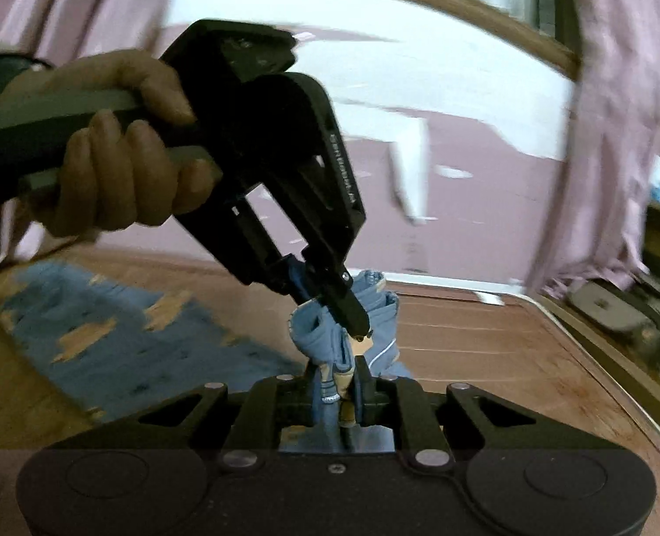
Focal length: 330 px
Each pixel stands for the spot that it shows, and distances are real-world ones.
est. distance the point at [409, 232] to the point at [530, 80]: 44 centimetres
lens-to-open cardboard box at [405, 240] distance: can't see any open cardboard box
